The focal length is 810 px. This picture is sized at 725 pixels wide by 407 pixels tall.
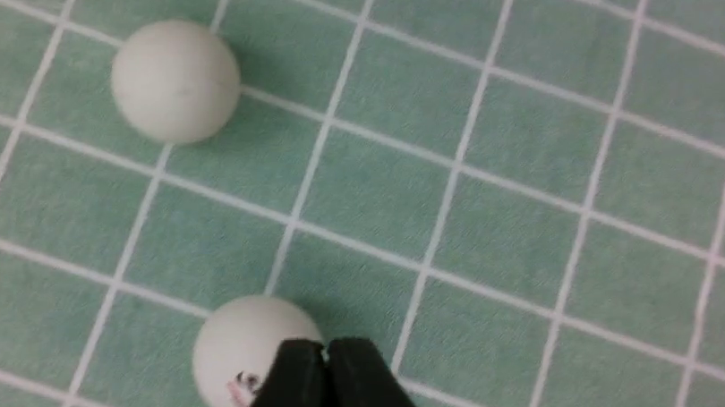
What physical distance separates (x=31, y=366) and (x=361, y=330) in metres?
0.10

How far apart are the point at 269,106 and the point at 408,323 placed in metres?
0.08

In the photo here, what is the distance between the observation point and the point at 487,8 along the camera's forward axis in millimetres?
271

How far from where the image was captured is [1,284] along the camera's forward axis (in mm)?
251

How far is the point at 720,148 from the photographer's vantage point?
0.28 m

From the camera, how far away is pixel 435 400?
0.867 feet

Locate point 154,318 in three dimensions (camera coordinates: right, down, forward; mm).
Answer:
(-66, 37, 256)

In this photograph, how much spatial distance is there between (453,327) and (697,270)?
0.269 feet

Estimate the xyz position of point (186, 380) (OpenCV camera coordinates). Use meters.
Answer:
(-0.056, 0.057, 0.256)

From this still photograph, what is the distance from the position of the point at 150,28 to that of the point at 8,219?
0.252 feet

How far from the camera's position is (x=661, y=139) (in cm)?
27.5

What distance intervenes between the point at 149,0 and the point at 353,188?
0.09 meters

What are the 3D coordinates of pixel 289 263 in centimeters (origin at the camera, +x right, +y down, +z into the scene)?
(-2.4, 1.9, 26.1)

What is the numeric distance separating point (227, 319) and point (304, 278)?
34 millimetres

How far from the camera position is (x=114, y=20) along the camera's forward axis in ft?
0.85

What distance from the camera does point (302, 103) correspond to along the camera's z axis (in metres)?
0.26

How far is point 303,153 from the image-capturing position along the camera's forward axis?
26.3 cm

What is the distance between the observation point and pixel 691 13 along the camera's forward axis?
0.28m
